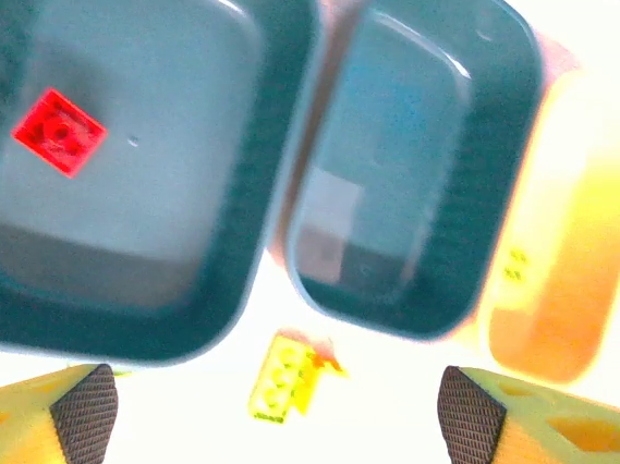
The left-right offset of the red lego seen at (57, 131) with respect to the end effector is 11.4cm to the left.
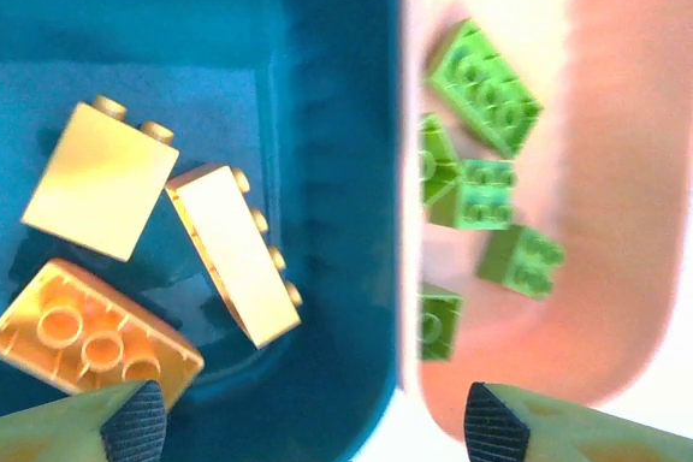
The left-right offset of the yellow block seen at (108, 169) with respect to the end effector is 6.2cm to the left.
